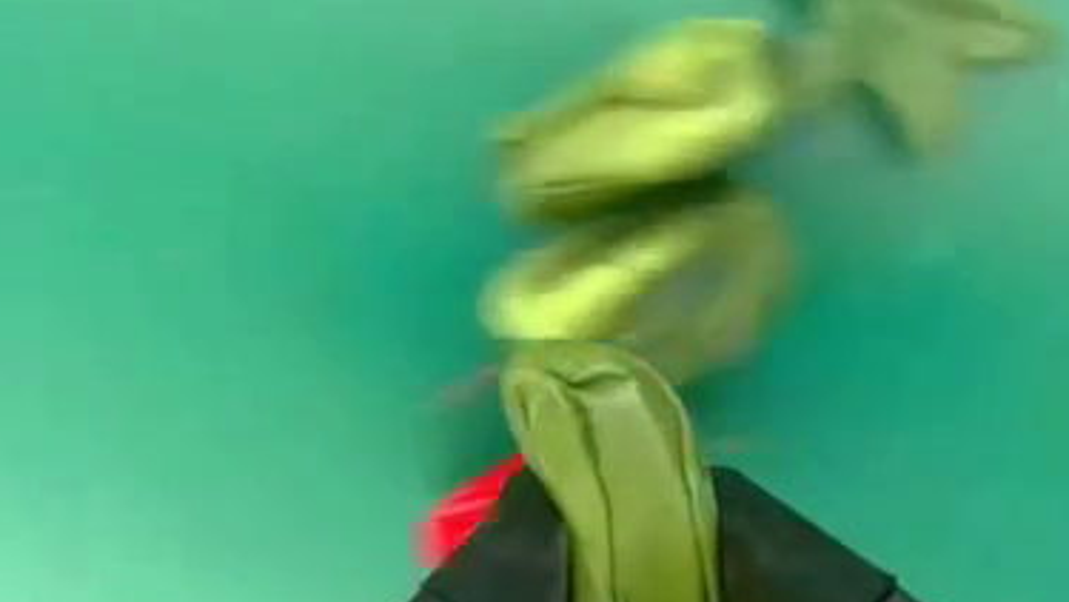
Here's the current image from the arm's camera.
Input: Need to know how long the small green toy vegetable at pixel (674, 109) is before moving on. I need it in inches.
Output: Roughly 1.6 in.
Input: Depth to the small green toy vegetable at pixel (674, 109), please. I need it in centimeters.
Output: Roughly 11.8 cm.
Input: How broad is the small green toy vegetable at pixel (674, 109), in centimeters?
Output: Roughly 1.8 cm.
